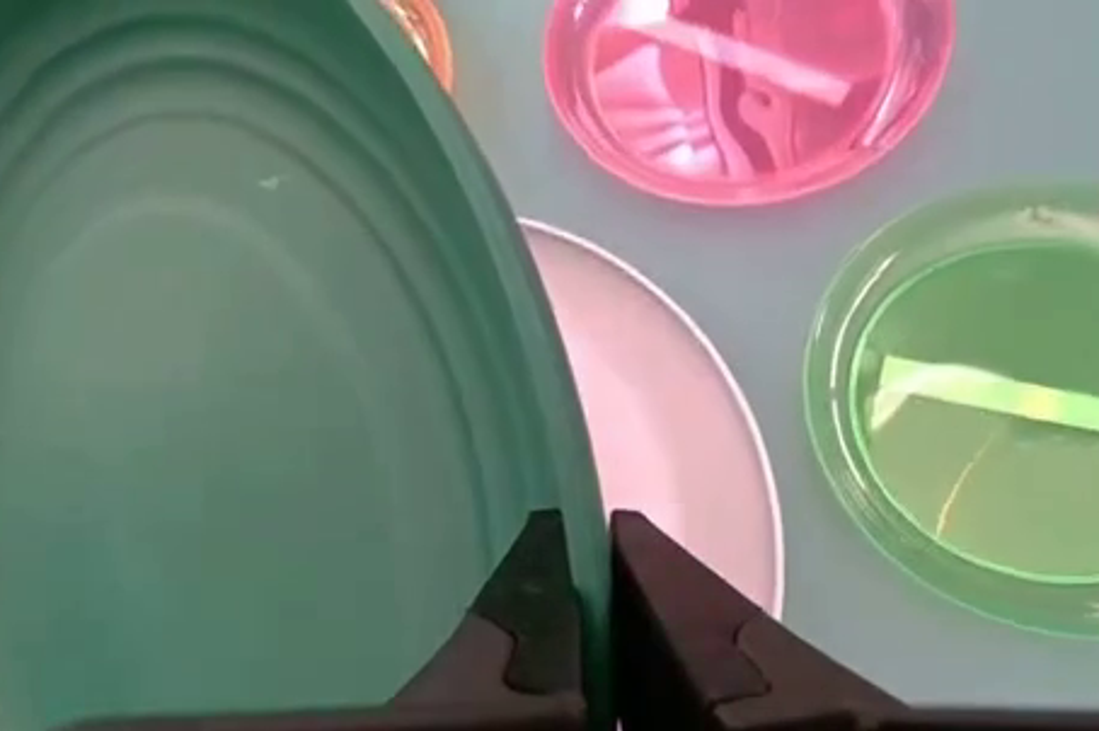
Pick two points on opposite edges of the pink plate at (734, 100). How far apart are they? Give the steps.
Real size: about 14.6 cm
Edge pixels: (553, 102), (930, 102)
Size in pixels = 930 - 553 = 377 px
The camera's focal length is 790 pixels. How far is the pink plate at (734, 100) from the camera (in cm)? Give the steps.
Distance from the camera = focal length * real size / size in pixels = 790 * 14.6 / 377 = 30.6 cm
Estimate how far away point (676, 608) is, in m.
0.08
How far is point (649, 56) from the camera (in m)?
0.33
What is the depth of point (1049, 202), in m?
0.28
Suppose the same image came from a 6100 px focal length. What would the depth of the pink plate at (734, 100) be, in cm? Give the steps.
Distance from the camera = focal length * real size / size in pixels = 6100 * 14.6 / 377 = 236.2 cm
